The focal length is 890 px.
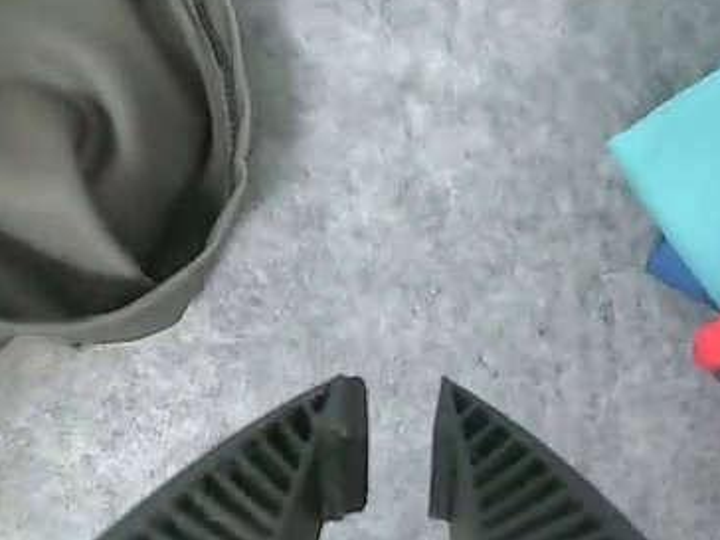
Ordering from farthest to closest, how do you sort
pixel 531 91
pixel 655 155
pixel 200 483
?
pixel 531 91 → pixel 655 155 → pixel 200 483

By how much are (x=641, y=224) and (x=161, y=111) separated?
0.140 metres

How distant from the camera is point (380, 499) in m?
0.273

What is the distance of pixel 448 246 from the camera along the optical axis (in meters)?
0.262

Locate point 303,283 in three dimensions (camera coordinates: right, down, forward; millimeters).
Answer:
(-17, 4, 267)

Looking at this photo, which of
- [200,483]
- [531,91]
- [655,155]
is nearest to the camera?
[200,483]

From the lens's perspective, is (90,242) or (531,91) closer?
(90,242)

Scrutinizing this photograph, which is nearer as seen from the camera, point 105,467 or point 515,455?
point 515,455

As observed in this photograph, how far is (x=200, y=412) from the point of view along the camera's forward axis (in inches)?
10.81

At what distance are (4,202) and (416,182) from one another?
10.9 cm

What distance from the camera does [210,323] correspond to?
0.887ft

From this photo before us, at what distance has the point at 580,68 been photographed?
25.1 centimetres

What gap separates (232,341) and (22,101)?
8.8cm

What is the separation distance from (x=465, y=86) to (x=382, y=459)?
11.4cm

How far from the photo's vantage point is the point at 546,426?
0.266m

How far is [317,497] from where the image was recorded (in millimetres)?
121

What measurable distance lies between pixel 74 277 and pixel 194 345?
0.169 feet

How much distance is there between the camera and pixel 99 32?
0.799 feet

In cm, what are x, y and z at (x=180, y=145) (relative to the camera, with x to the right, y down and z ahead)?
(-4.9, -3.4, 25.0)

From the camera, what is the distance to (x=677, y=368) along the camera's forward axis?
26.1cm

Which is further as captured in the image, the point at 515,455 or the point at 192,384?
the point at 192,384

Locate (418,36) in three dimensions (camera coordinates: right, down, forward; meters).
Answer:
(0.017, -0.067, 0.254)
